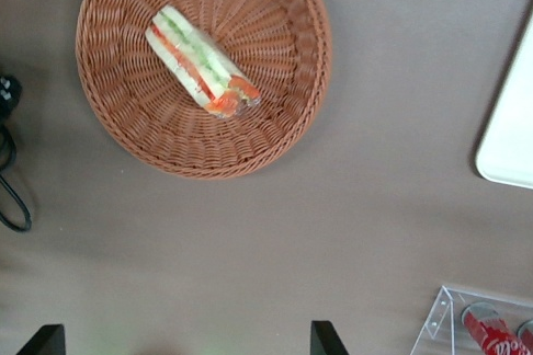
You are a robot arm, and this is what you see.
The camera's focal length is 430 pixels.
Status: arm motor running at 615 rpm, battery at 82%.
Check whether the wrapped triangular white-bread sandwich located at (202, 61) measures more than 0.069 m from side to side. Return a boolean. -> false
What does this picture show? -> A grey surface seen from above with a wrapped sandwich in a round wicker basket, red cans in a clear holder, part of a white object, a black cable and the tips of a black gripper.
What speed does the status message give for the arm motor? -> The arm motor is running at 615 rpm.
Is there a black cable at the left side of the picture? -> Yes, there is
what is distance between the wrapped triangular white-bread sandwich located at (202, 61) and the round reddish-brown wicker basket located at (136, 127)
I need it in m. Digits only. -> 0.146
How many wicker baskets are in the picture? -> One
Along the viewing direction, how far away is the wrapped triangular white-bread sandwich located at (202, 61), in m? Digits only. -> 0.440
